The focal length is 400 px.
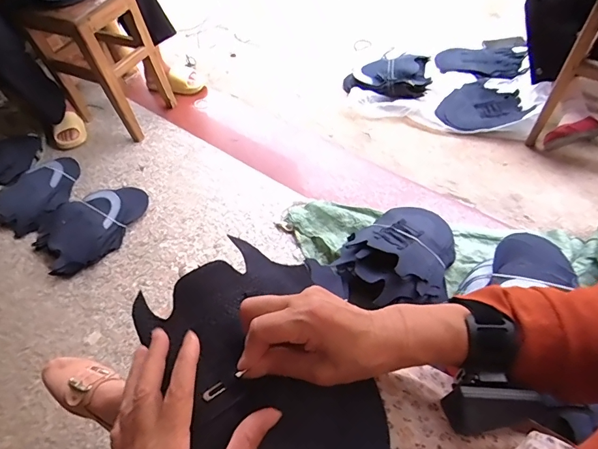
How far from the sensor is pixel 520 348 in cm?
32.0

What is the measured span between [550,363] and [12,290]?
1.18 metres

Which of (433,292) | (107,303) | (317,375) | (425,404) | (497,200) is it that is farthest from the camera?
(497,200)

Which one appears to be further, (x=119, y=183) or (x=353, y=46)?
(x=353, y=46)

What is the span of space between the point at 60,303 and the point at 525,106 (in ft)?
5.13

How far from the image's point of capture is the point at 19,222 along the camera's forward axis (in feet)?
3.83

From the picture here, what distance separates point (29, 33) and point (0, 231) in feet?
1.98

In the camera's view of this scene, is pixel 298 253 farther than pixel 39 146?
No

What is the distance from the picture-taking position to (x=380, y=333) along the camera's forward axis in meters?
0.31

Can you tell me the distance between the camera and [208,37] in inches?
72.07

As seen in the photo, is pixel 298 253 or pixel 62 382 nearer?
pixel 62 382

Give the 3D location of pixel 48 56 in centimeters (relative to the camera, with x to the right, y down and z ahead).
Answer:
(-79.1, -53.0, 125.7)

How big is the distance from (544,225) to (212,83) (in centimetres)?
123.7

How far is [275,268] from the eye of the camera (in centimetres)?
40.8

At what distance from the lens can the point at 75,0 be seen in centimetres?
109.8

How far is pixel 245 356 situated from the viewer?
0.31 metres

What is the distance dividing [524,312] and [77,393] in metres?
0.64

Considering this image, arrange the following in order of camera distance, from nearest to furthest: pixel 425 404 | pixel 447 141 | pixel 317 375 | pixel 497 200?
pixel 317 375, pixel 425 404, pixel 497 200, pixel 447 141

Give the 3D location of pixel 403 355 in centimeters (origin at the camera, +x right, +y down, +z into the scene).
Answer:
(7.9, 9.9, 30.8)

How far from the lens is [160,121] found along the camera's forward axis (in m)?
1.43

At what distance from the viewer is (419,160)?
4.008ft

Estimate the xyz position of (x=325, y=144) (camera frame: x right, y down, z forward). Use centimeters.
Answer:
(8.4, -25.4, 128.6)

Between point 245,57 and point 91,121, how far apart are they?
2.216 ft
